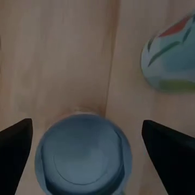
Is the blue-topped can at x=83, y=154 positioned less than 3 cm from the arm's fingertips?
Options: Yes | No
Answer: Yes
